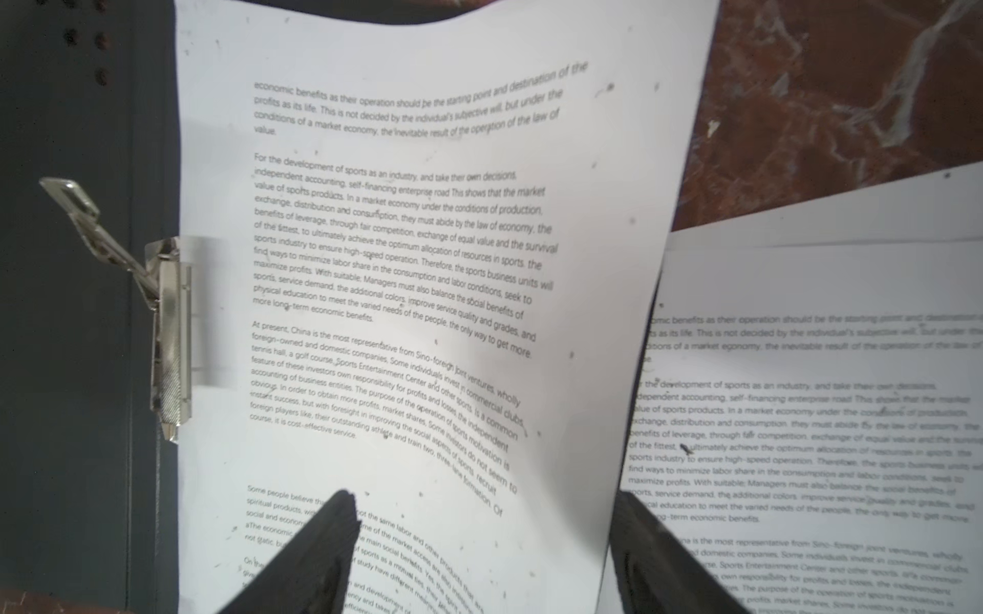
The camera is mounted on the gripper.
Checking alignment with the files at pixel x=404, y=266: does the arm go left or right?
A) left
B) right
A
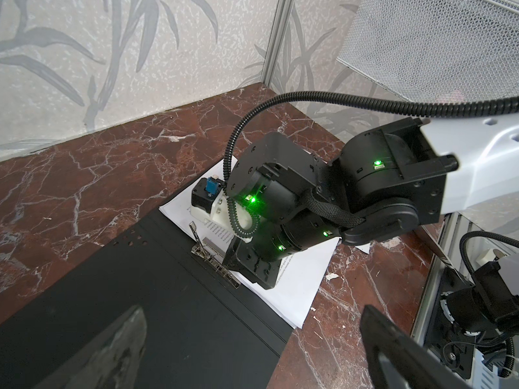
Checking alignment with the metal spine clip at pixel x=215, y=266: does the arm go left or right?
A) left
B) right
A
